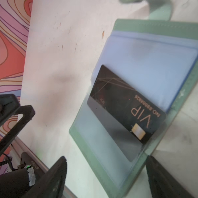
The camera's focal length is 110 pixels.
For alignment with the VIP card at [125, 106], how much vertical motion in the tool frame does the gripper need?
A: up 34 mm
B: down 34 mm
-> A
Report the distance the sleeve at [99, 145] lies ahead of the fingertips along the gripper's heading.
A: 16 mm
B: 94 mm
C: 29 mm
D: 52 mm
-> C
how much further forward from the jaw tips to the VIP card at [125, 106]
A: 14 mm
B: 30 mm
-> B
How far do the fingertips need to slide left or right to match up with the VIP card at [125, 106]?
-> right 20 mm
